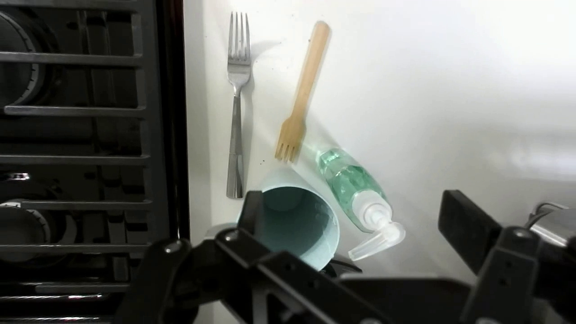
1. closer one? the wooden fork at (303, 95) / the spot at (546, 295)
The spot at (546, 295).
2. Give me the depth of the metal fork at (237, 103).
Approximately 36.9 centimeters.
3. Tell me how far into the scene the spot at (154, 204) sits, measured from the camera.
Approximately 36.6 centimeters.
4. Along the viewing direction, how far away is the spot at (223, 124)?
Approximately 38.2 centimeters.
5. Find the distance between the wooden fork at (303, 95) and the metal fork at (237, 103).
Approximately 7.6 centimeters.
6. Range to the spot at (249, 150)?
Approximately 39.1 centimeters.
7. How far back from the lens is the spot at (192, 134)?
Approximately 38.4 centimeters.
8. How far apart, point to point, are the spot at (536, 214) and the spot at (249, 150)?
Approximately 37.4 centimeters.
